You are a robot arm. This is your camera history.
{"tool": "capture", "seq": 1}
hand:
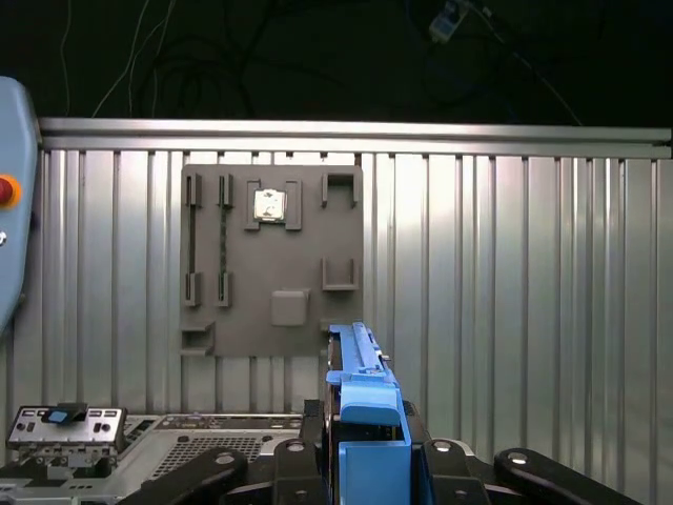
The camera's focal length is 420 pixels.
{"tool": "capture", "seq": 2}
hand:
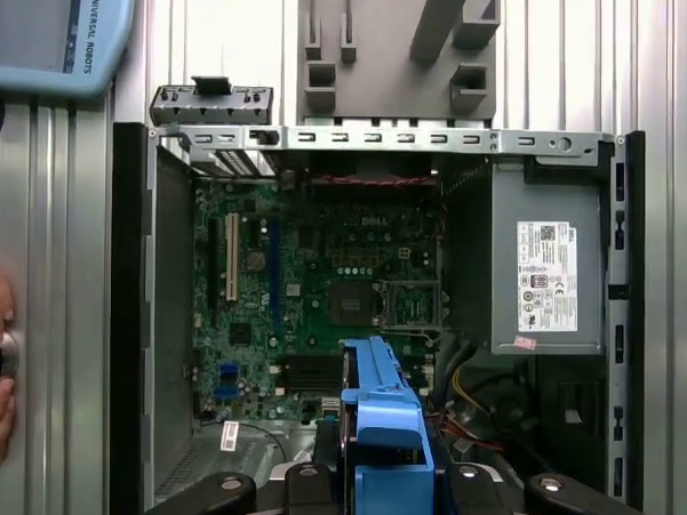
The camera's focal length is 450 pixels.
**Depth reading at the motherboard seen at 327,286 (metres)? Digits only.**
0.454

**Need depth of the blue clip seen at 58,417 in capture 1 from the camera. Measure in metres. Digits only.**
0.333

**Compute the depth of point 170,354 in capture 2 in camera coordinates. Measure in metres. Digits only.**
0.389

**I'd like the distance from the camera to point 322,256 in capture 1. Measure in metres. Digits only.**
0.473

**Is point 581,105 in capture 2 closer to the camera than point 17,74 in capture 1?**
yes

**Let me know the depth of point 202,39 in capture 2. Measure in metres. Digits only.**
0.478

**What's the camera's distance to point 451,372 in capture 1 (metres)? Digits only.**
0.484

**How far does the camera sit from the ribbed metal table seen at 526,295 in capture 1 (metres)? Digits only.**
0.488

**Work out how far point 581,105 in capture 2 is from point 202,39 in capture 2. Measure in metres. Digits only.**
0.407

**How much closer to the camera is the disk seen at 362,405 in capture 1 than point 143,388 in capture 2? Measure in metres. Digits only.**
0.180

